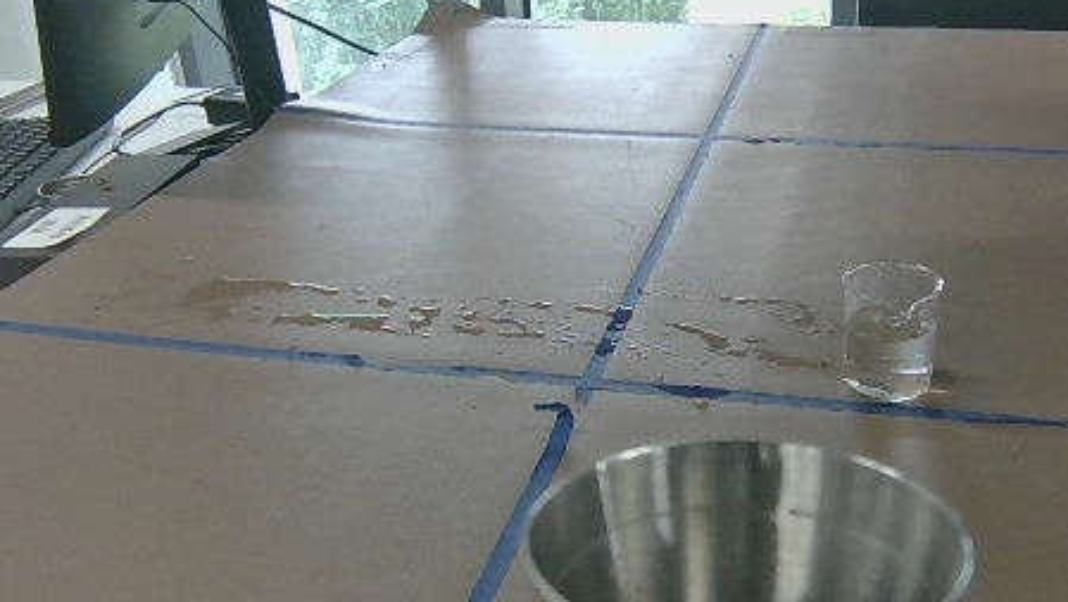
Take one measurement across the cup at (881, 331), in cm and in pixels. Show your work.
True span ≈ 4.5 cm
Opposite edges: (845, 331), (935, 331)
Apparent span = 935 − 845 = 90 px
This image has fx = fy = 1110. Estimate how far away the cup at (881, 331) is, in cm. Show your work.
Depth = focal length × true span ÷ apparent span = 1110 × 4.5 ÷ 90 = 55.5 cm
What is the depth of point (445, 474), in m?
0.521
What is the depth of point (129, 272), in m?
0.728
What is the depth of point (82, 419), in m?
0.570
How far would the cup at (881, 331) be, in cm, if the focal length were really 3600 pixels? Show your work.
Depth = focal length × true span ÷ apparent span = 3600 × 4.5 ÷ 90 = 180.0 cm
